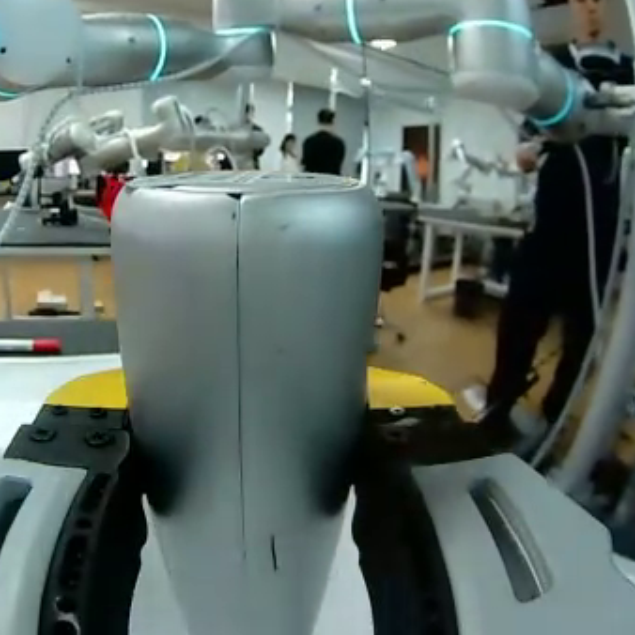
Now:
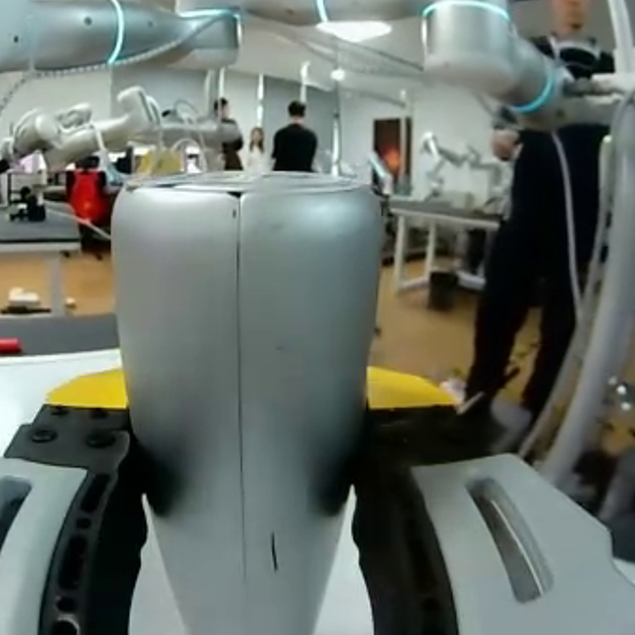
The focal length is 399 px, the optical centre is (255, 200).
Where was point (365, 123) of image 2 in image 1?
[394, 130]
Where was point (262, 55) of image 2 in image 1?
[294, 66]
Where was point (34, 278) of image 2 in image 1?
[63, 281]
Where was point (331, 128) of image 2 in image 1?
[360, 136]
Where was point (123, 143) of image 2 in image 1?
[155, 150]
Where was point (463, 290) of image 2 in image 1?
[487, 297]
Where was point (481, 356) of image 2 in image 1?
[502, 363]
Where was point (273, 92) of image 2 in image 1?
[302, 100]
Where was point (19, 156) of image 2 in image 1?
[53, 162]
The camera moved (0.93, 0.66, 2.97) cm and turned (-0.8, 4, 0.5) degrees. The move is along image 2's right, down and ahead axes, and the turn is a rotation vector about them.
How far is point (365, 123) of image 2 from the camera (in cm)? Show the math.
Match in image 1: (394, 130)
Lens distortion: too large to triangulate
Depth ≈ 494.5 cm
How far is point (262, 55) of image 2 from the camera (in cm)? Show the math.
Match in image 1: (294, 66)
Lens distortion: too large to triangulate
Depth ≈ 454.3 cm
